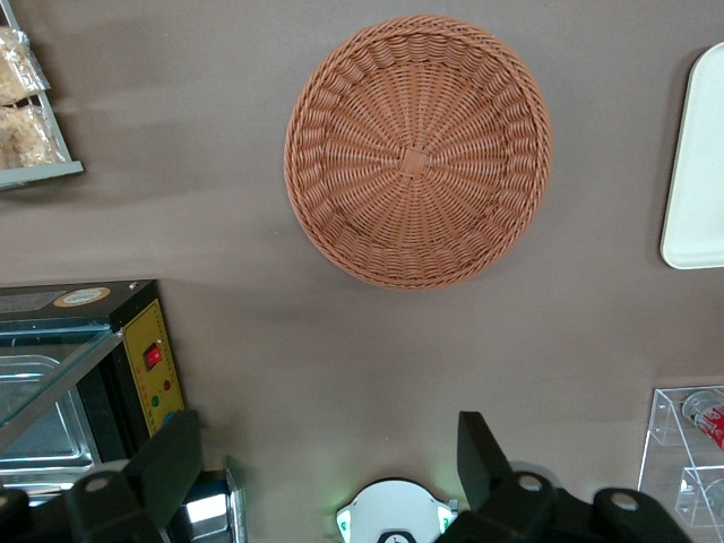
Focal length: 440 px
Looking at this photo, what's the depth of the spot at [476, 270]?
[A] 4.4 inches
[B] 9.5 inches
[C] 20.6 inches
C
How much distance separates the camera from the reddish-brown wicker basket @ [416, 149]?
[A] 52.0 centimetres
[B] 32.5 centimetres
A
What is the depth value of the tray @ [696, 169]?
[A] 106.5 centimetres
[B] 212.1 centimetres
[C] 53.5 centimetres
C
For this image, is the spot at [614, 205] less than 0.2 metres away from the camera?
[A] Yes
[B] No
B
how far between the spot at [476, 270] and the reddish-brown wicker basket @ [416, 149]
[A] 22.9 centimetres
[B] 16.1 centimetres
B
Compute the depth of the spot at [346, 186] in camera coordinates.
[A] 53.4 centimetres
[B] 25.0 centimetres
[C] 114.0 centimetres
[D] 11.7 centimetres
A
